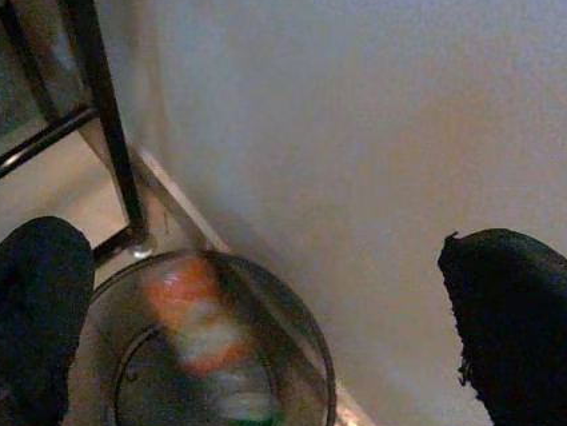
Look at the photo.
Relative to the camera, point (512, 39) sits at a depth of 20.5 centimeters.
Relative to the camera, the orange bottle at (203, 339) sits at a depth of 63.1 centimeters.
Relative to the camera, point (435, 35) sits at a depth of 22.9 centimeters.
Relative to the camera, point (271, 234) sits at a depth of 49.2 centimeters.
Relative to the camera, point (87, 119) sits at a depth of 46.5 centimeters.
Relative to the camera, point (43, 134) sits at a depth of 45.1 centimeters.
